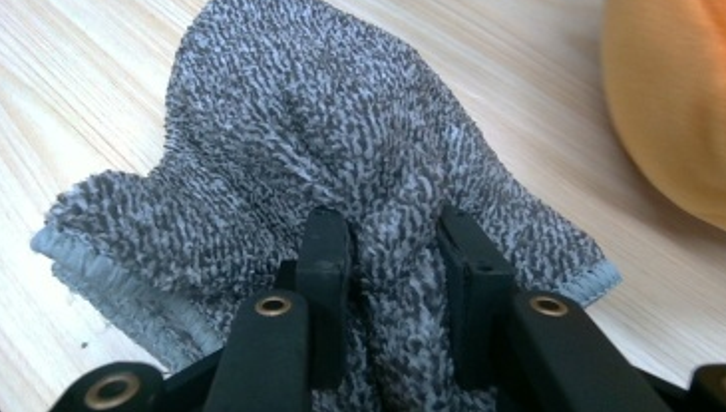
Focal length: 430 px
From where this photo was taken, how far away is the orange plush toy at column 693, row 90, in inches? Answer: Approximately 4 inches.
Estimate depth: the grey speckled cloth at column 327, row 150. In inches, please. Answer: 4 inches or so.
how far away is the surface at column 496, row 207 from the camera in this shot
In inches, please. Answer: It's about 4 inches away.
In this picture, how far from the camera is the surface at column 679, row 251, in inches? Answer: 6 inches, roughly.
Tell me how far it is between the grey speckled cloth at column 327, row 150 and the orange plush toy at column 693, row 90. In inches, please. Answer: approx 4 inches
Find the distance between the surface at column 679, row 251 and the surface at column 561, row 92. In inches, please. Answer: I'd say 3 inches.
